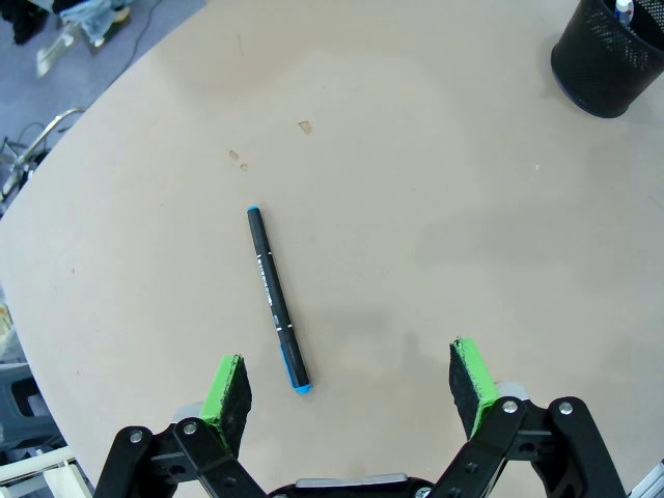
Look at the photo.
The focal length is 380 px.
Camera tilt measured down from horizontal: 78 degrees
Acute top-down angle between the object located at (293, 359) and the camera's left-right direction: 73 degrees
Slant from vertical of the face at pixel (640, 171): 90 degrees
